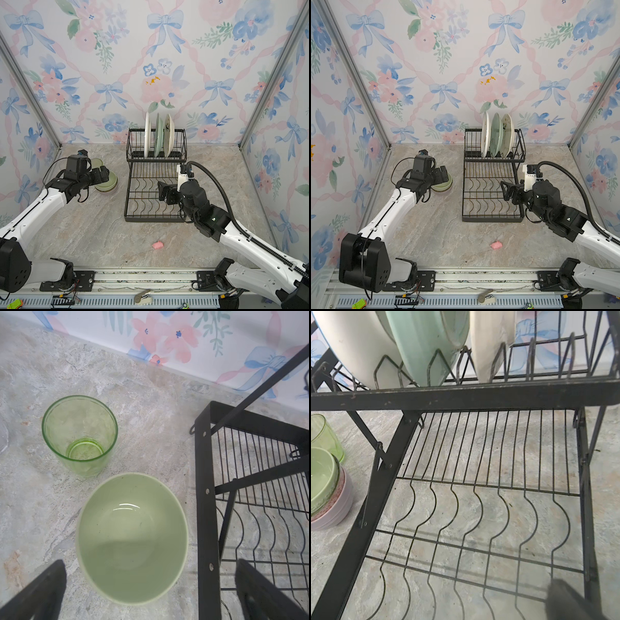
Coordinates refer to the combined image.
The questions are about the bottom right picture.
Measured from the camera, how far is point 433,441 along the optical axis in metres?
0.465

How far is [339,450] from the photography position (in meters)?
0.492

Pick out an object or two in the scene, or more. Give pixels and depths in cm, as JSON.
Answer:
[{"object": "lavender bowl", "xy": [337, 514], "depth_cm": 38.2}]

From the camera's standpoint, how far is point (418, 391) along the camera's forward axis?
18.0cm

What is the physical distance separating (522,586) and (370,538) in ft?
0.694

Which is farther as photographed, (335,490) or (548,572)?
(335,490)

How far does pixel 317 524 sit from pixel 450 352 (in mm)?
315

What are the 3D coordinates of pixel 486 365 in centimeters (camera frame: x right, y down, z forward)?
(1.3, -6.2, 17.1)

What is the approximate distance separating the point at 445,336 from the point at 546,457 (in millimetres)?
287

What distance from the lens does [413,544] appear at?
1.188 feet

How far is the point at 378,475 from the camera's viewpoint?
1.247ft

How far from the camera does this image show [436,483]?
0.409 m

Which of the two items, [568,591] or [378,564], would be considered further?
[378,564]

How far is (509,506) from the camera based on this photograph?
37.2 centimetres

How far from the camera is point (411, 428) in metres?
0.469

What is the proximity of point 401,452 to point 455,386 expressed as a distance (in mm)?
291

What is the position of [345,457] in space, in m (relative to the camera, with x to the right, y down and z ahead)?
(-0.259, -0.014, 0.516)

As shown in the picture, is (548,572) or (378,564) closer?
(548,572)
